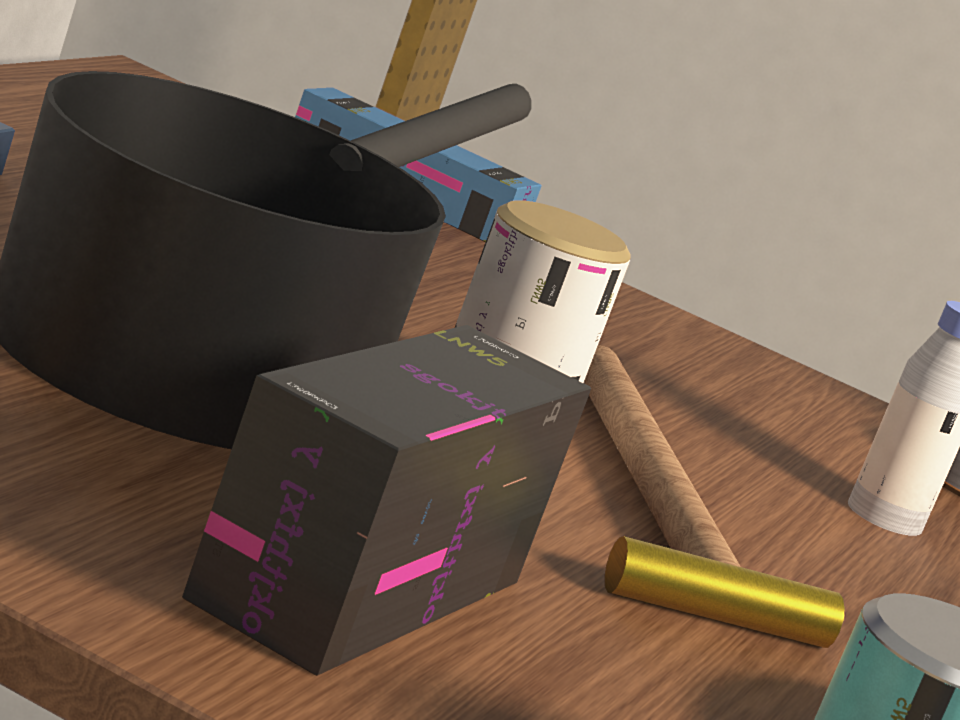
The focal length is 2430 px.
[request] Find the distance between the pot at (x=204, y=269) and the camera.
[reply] Approx. 108.2 cm
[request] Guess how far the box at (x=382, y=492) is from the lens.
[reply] Approx. 90.5 cm
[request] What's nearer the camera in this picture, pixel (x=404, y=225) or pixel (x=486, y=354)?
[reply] Pixel (x=486, y=354)
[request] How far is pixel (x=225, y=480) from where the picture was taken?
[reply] Approx. 93.6 cm
